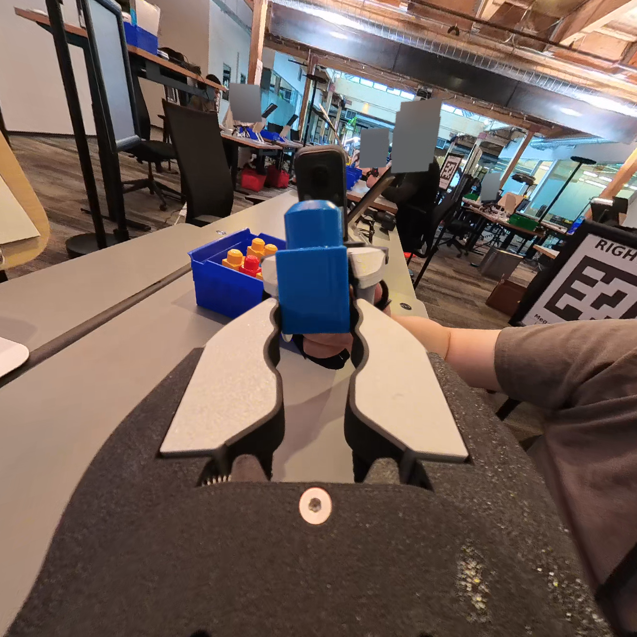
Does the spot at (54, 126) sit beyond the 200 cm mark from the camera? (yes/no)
yes

